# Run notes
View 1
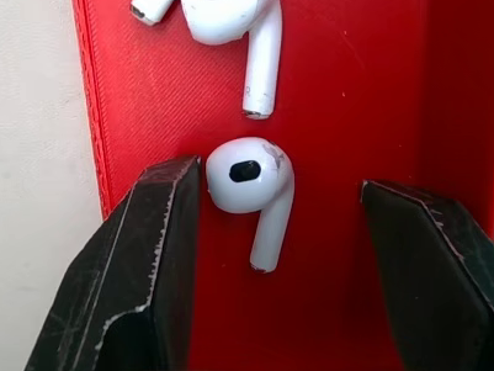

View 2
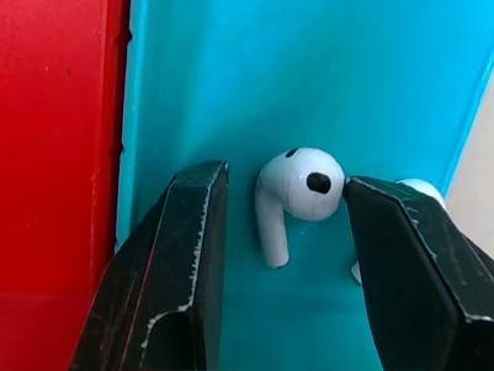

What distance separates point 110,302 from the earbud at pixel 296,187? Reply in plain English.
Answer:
Straight-line distance, point 110,302 to the earbud at pixel 296,187: 39 mm.
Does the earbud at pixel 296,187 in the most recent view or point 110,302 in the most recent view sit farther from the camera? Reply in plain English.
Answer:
Of the earbud at pixel 296,187 in the most recent view and point 110,302 in the most recent view, the one with the larger depth is the earbud at pixel 296,187 in the most recent view.
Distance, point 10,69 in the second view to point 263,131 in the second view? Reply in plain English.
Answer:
The distance from point 10,69 in the second view to point 263,131 in the second view is 49 mm.
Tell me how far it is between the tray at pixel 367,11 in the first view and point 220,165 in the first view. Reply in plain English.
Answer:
The tray at pixel 367,11 in the first view and point 220,165 in the first view sit about 45 mm from each other.
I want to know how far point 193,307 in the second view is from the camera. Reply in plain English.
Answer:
Point 193,307 in the second view is at a depth of 60 mm.
